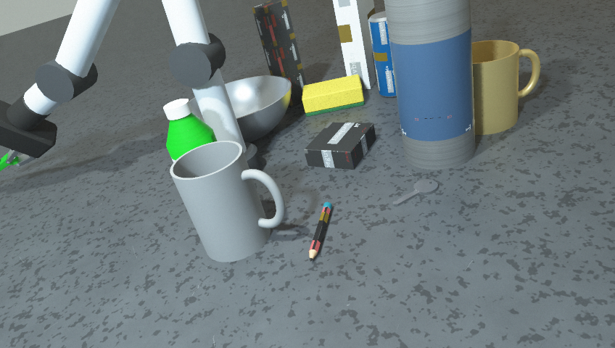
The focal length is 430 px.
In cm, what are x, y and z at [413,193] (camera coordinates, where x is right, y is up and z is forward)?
(12.0, -2.3, 48.7)

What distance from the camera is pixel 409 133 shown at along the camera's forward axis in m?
0.519

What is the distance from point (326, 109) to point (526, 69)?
1.101 ft

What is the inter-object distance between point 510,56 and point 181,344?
18.89 inches

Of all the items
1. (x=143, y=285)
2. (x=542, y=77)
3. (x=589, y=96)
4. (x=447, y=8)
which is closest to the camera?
(x=447, y=8)

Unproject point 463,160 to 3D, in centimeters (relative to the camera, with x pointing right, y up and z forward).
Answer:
(18.7, 1.6, 51.9)

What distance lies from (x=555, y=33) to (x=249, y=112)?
1.959ft

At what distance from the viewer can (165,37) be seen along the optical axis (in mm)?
1801

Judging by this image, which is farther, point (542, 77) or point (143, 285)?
point (542, 77)

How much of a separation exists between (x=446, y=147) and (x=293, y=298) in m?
0.252

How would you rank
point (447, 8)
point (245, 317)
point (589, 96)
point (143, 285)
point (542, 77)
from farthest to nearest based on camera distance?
point (542, 77)
point (589, 96)
point (143, 285)
point (447, 8)
point (245, 317)

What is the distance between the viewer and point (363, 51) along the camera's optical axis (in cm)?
75.7

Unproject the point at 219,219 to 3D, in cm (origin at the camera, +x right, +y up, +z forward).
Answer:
(-8.9, -4.6, 43.5)

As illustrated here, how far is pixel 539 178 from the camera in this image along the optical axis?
18.31 inches

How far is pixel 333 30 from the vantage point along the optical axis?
1.234m

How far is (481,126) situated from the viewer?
562 mm

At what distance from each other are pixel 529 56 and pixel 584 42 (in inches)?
11.12

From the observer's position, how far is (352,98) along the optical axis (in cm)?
73.1

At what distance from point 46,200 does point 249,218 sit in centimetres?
44.5

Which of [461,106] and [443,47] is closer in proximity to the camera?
[443,47]

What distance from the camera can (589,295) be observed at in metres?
0.332

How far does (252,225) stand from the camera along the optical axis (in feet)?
1.495
